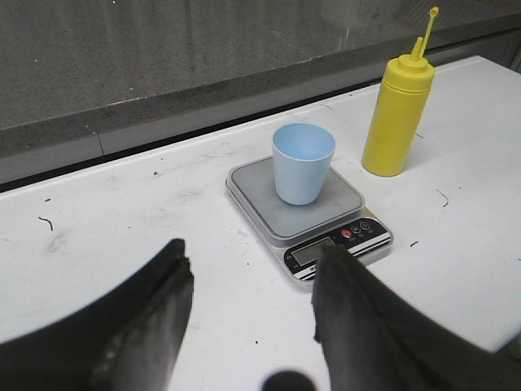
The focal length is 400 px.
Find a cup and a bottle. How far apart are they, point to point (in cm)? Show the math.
Cup: pixel (303, 147), depth ≈ 50.7 cm
Bottle: pixel (408, 77), depth ≈ 50.4 cm
Offset in the image plane ≈ 15.7 cm
Depth offset = 50.7 − 50.4 = 0.3 cm
Distance = √(offset in the image plane² + depth offset²) = √(15.7² + 0.3²) = 15.7 cm
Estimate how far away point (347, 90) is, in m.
0.812
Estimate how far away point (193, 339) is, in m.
0.406
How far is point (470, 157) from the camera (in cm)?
65.4
